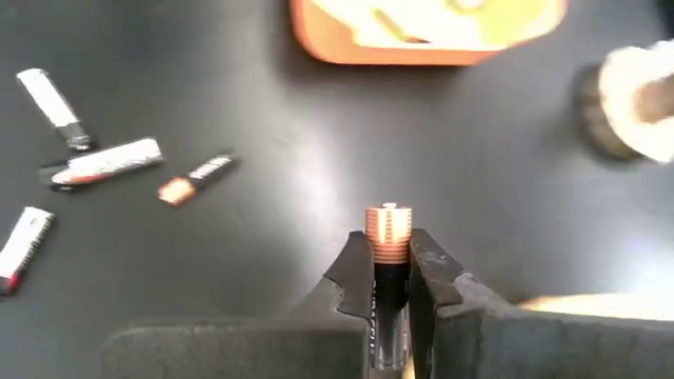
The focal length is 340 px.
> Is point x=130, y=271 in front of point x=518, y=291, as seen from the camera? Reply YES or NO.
YES
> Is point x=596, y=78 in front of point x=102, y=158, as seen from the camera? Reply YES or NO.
NO
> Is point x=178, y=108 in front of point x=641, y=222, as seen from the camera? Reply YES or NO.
YES
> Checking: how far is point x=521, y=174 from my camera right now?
around 25.5 cm
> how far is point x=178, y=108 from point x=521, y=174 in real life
around 23.7 cm
